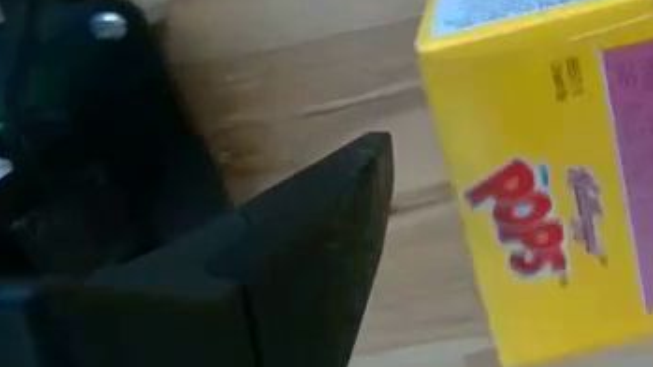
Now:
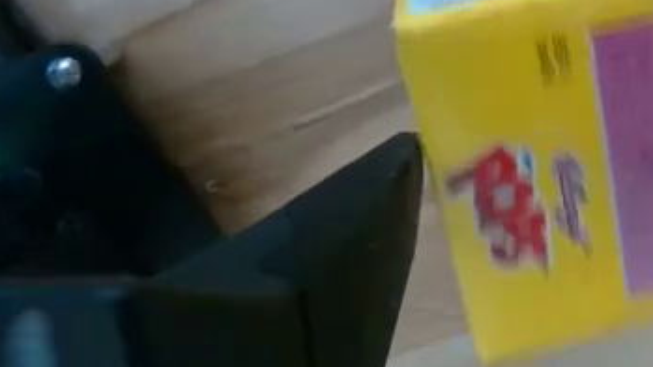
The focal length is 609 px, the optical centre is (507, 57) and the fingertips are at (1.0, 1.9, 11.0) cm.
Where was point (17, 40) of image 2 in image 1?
out of view
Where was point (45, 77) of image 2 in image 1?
[90, 27]
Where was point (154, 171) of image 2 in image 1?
[176, 133]
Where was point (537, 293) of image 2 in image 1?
[557, 302]
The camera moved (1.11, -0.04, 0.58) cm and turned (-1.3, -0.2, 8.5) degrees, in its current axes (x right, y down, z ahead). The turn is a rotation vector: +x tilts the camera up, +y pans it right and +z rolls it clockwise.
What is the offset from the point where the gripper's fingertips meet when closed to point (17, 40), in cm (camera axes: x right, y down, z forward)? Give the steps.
Match in image 1: out of view, so can't triangulate
Estimated depth ≈ 19.7 cm
Right of the camera ≈ -16.1 cm
Down from the camera ≈ -0.6 cm
From the fingertips = (right, down, depth) - fingertips = (-16.1, -0.6, 19.7) - (1.0, 1.9, 11.0) = (-17.1, -2.5, 8.7) cm
Between the fingers? no
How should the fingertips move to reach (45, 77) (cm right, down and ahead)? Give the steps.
Match in image 1: (90, 27)
Lens distortion: small
Without the rotation = (90, 27) rotated by (1.3, 0.2, -8.5) degrees = (92, 75)
Disparity in x = 92 - 45 = 47 px
Pixels from centre = 92 - 507 = -415 px
Depth = (focal length × move right - pixels from centre × move ahead) / disparity = (609 × 1.11 - (-415) × 0.58) / 47 = (675.99 - (-240.7)) / 47 = 916.69 / 47 = 19.5 cm
Right of the camera ≈ -15.0 cm
Down from the camera ≈ 0.6 cm
From the fingertips = (right, down, depth) - fingertips = (-15.0, 0.6, 19.5) - (1.0, 1.9, 11.0) = (-16.0, -1.3, 8.5) cm
Between the fingers? no
